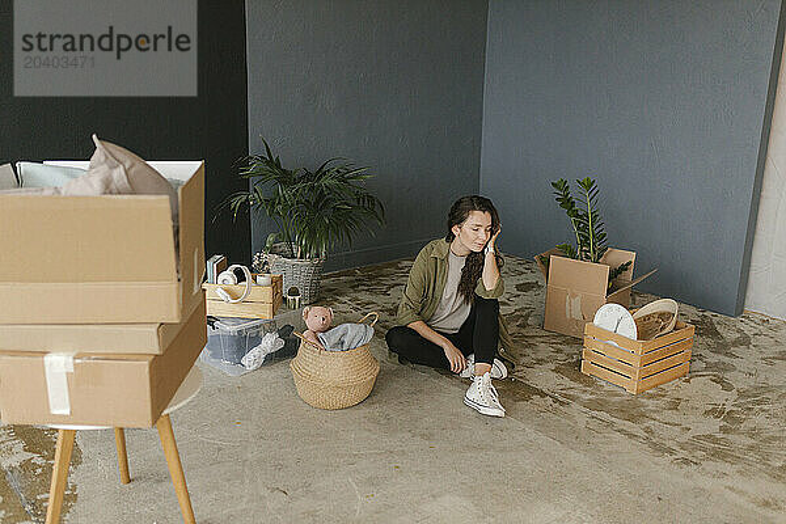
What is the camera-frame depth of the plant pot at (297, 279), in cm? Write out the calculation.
Edges: (269, 269), (323, 269)
True size across the view ≈ 28.9 cm
Size in the image = 323 − 269 = 54 px
Focal length ≈ 720 px
Distance = focal length × true size ÷ size in the image = 720 × 28.9 ÷ 54 = 385.3 cm
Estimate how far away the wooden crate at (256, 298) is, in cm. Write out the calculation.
Edges: (206, 305), (282, 296)
True size across the view ≈ 32.3 cm
Size in the image = √((282 − 206)² + (305 − 296)²) = 77 px
Distance = focal length × true size ÷ size in the image = 720 × 32.3 ÷ 77 = 302.0 cm
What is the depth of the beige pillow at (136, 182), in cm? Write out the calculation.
Edges: (90, 159), (178, 201)
True size across the view ≈ 20.1 cm
Size in the image = √((178 − 90)² + (201 − 159)²) = 98 px
Distance = focal length × true size ÷ size in the image = 720 × 20.1 ÷ 98 = 147.7 cm
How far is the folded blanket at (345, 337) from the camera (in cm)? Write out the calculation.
Edges: (320, 344), (374, 329)
True size across the view ≈ 20.6 cm
Size in the image = √((374 − 320)² + (344 − 329)²) = 56 px
Distance = focal length × true size ÷ size in the image = 720 × 20.6 ÷ 56 = 264.9 cm
